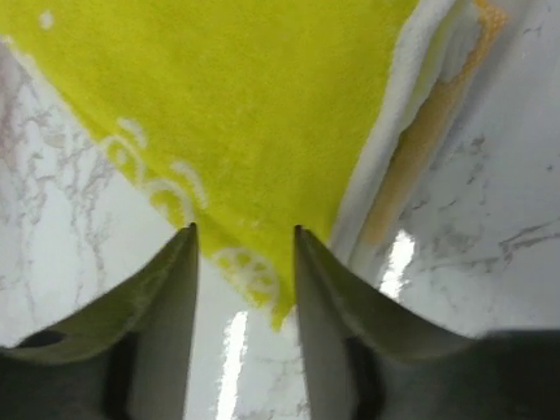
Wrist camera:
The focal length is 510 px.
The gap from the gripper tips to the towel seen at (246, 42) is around 0.065m.
